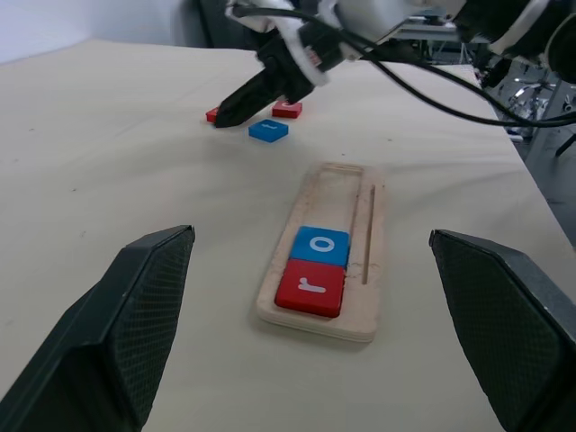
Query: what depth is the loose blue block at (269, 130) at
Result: 36.9 cm
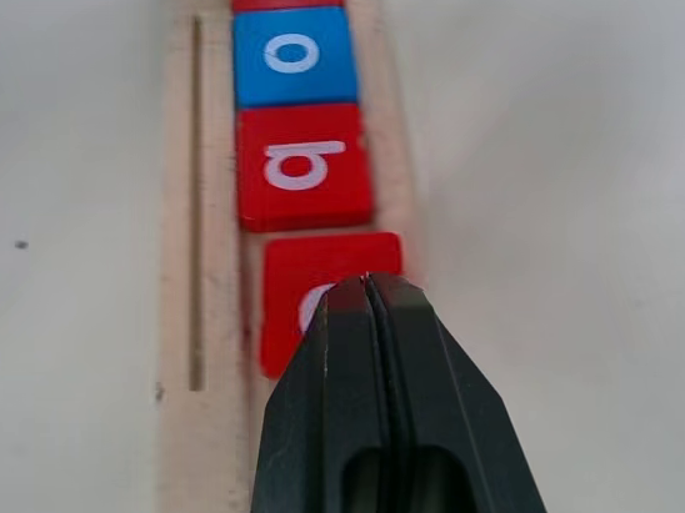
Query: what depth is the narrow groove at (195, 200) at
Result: 12.1 cm
